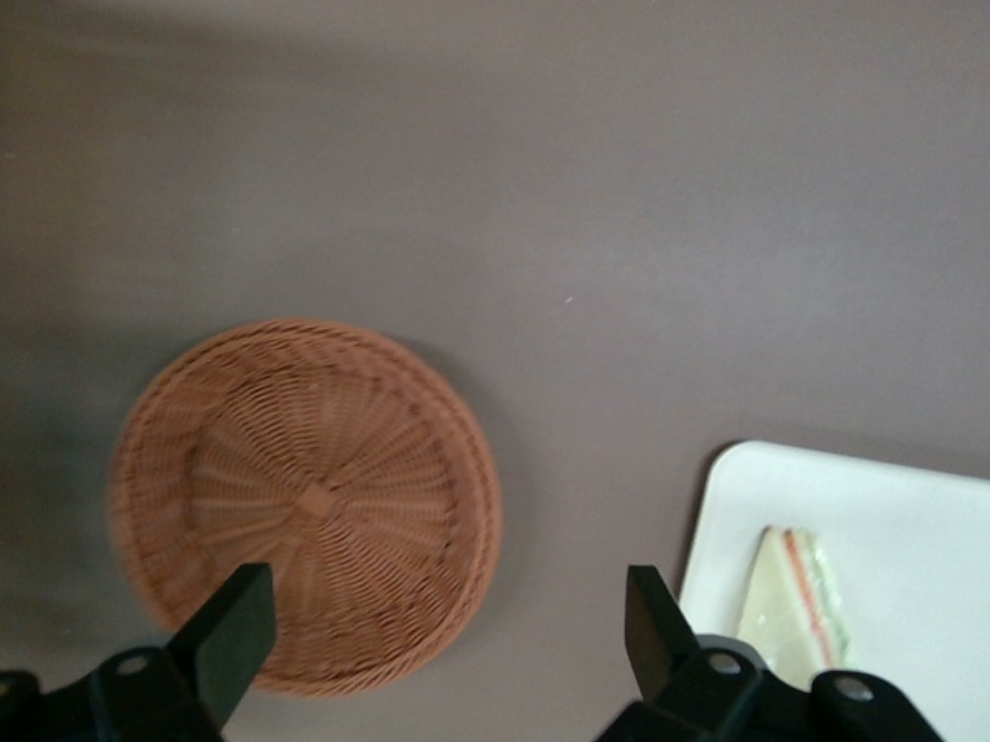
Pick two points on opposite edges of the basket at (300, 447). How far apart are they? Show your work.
Real size ≈ 28.9 cm
Opposite edges: (141, 397), (475, 608)
Apparent size = √((475 − 141)² + (608 − 397)²) = 395 px
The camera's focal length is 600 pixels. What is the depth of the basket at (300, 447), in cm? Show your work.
Distance = focal length × real size / apparent size = 600 × 28.9 / 395 = 43.9 cm
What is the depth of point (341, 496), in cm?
48.1
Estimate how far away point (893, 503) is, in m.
0.50
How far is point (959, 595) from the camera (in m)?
0.51
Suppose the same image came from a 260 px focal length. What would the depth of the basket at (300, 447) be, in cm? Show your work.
Distance = focal length × real size / apparent size = 260 × 28.9 / 395 = 19.0 cm
